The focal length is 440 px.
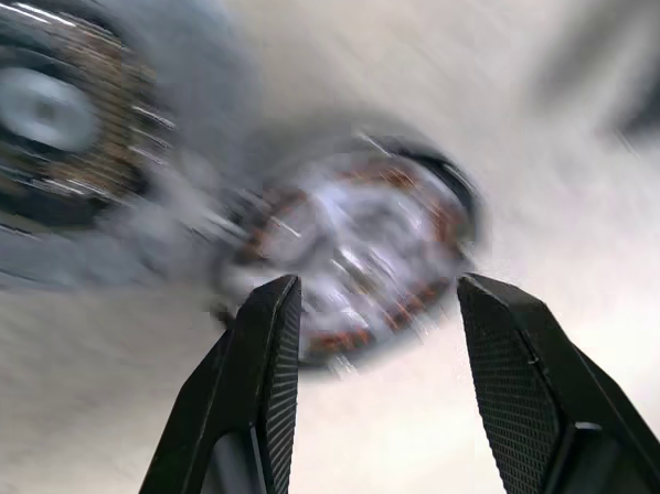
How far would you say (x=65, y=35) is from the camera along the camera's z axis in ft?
0.268

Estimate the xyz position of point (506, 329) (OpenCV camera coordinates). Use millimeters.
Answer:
(31, 14, 77)

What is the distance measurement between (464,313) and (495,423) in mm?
26

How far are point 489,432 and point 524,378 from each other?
2.5 centimetres

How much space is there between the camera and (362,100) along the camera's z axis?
123mm

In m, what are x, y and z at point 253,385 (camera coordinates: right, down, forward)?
(-0.011, 0.021, 0.065)

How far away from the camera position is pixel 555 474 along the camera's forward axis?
6.4 centimetres

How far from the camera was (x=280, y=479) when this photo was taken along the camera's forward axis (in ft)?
0.239

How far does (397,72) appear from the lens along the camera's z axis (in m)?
0.127

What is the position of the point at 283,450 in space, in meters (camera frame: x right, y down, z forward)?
(-0.008, 0.035, 0.075)

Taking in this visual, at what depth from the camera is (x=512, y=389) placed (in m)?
0.075

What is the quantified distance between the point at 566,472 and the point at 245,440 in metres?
0.046

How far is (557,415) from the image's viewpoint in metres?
0.060

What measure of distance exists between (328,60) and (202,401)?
89 mm

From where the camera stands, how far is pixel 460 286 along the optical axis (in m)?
0.105

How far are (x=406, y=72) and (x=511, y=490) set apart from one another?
10.9 centimetres

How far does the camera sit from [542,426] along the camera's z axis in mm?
64

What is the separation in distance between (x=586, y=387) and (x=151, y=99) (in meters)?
0.097
